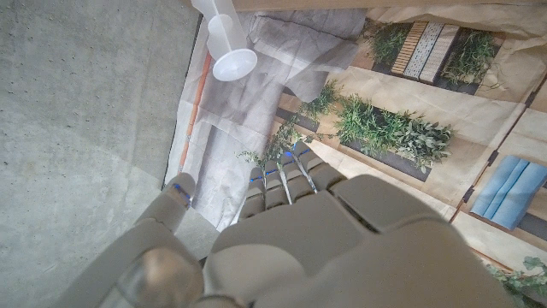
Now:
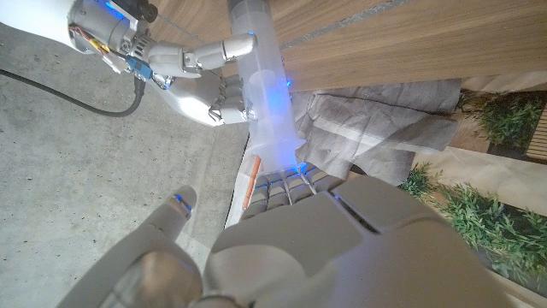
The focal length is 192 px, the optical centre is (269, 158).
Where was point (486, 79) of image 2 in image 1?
[382, 11]
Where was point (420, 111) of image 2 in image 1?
[337, 37]
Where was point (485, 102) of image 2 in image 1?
[378, 29]
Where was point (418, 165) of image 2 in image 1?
[329, 82]
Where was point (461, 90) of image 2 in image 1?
[366, 18]
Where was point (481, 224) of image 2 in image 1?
[359, 122]
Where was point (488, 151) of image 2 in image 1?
[372, 68]
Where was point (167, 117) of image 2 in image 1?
[82, 21]
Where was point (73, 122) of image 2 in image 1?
out of view
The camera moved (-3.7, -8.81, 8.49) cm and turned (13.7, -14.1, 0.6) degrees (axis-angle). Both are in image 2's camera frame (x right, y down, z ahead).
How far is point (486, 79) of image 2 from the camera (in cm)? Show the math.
In image 1: (382, 11)
Lens distortion: small, but non-square pixels can throw off triangulation
Estimated depth ≈ 39.5 cm
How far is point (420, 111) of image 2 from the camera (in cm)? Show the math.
In image 1: (337, 37)
Lens distortion: small, but non-square pixels can throw off triangulation
Estimated depth ≈ 47.8 cm
